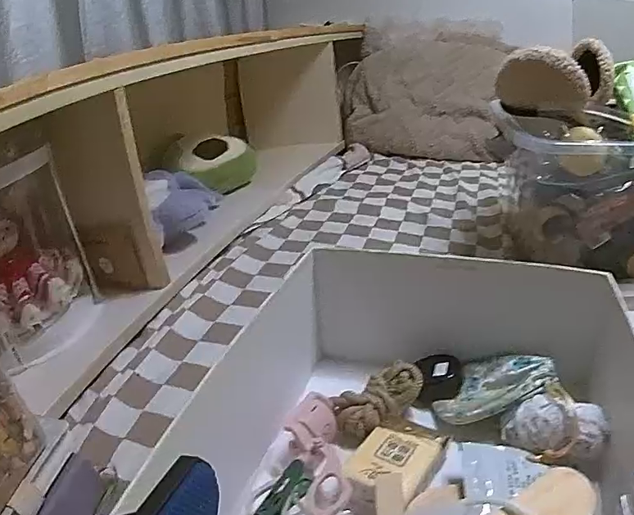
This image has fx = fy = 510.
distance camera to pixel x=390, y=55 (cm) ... 114.0
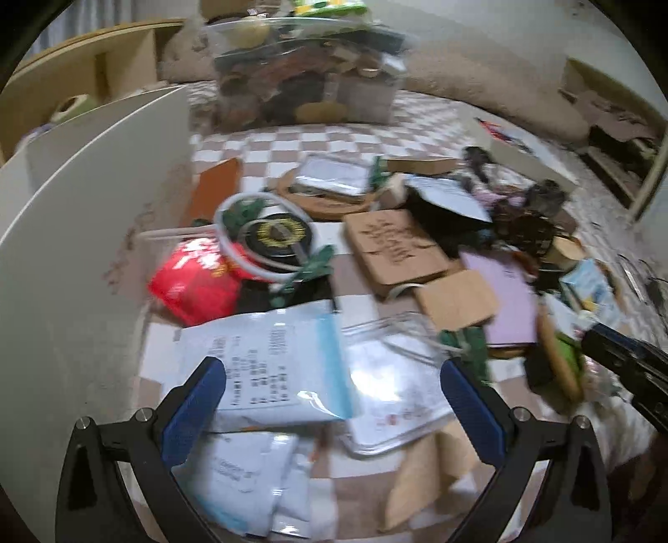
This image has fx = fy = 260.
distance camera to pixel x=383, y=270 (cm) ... 17.1
